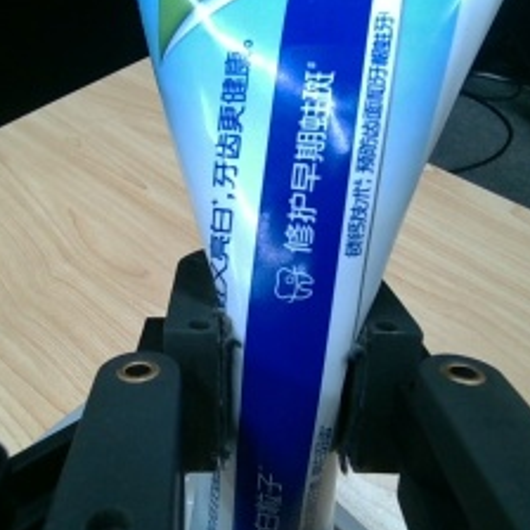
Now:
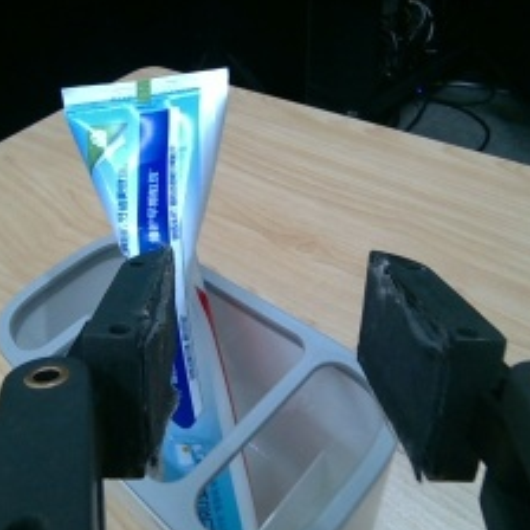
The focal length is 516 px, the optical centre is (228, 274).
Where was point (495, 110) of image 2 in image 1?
[521, 108]
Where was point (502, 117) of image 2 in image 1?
[527, 117]
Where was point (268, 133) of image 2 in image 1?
hidden
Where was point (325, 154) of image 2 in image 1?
hidden
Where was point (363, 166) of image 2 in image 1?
[418, 223]
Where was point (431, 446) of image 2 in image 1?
on the gripper
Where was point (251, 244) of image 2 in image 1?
hidden
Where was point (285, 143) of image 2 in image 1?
hidden
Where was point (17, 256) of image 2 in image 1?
[4, 297]
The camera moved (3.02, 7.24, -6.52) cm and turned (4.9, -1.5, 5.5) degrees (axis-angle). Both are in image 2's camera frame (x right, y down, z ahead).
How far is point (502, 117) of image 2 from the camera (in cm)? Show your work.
Match in image 1: (527, 117)
Lens distortion: small
Corrected for the turn = (527, 117) rotated by (-4.9, 1.5, -5.5) degrees = (523, 134)
Shift in x = 523 - 502 = 21 px
Pixels from centre = 523 - 228 = 295 px
Depth = (focal length * move right - pixels from centre * move ahead) / shift = (516 * 3.02 - 295 * (-6.52)) / 21 = (1558.32 - (-1923.4)) / 21 = 3481.72 / 21 = 165.8 cm
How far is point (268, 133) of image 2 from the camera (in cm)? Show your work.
Match in image 1: hidden, so can't triangulate
Depth by eye ≈ 49.5 cm
